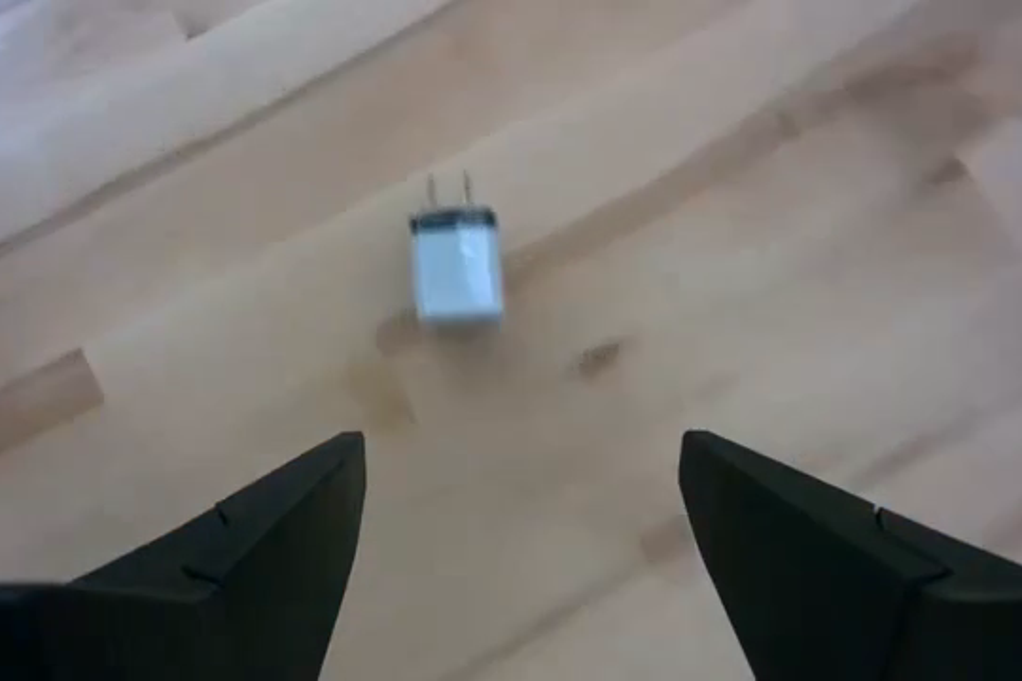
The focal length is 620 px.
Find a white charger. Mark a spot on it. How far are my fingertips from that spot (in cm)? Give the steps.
Where the fingertips would meet: pixel (529, 453), depth: about 11.0 cm
White charger: pixel (458, 269), depth: about 18.9 cm
Forward = object depth - fingertip depth = 18.9 - 11.0 = 7.9 cm
Right of the fingertips: about -1.4 cm
Down from the fingertips: about -4.3 cm
Total distance = sqrt(forward^2 + right^2 + down^2) = sqrt(7.9^2 + (-1.4)^2 + (-4.3)^2) = 9.1 cm
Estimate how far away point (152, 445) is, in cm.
20.9
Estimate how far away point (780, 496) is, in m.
0.08
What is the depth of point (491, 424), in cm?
21.1
